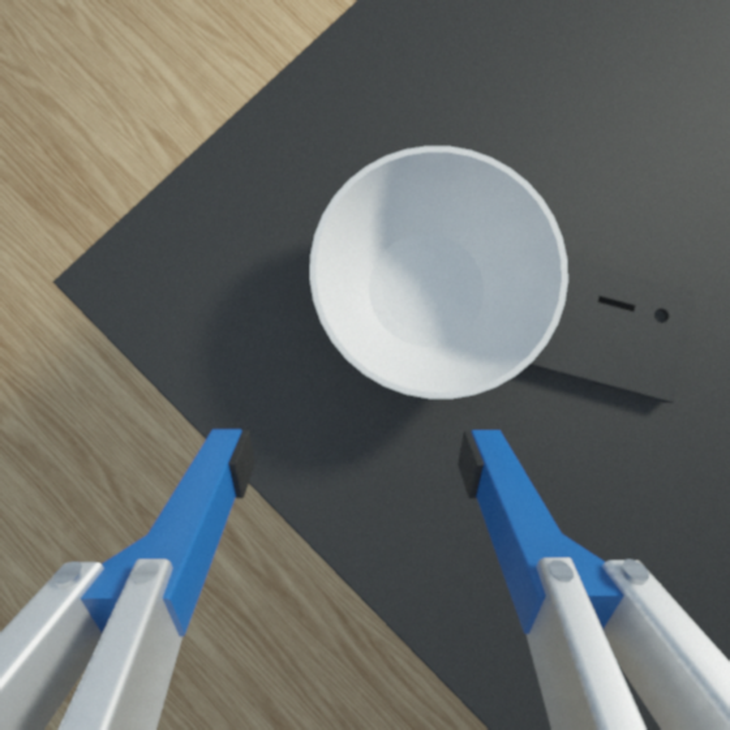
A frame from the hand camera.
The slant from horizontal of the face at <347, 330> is 59 deg.
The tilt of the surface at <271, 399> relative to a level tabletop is 0 deg.
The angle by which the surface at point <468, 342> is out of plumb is 51 deg.
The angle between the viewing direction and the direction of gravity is 4 deg.
